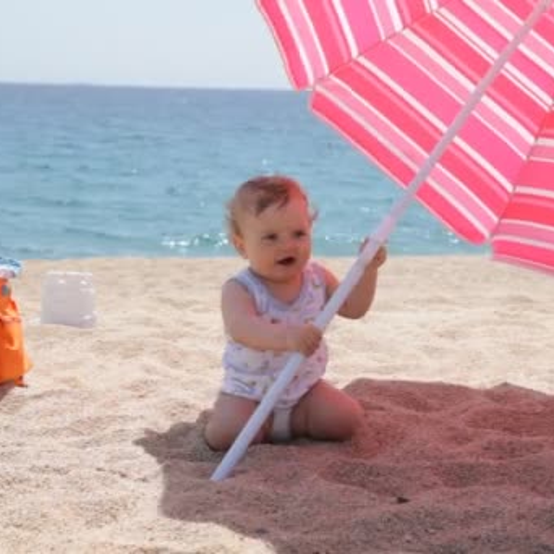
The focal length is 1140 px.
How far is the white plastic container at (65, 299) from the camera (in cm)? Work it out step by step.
Endpoints: (68, 271), (68, 326)
Physical span: about 25.5 cm
Span in pixels = 326 - 271 = 55 px
Distance from the camera = focal length * physical span / span in pixels = 1140 * 25.5 / 55 = 528.5 cm
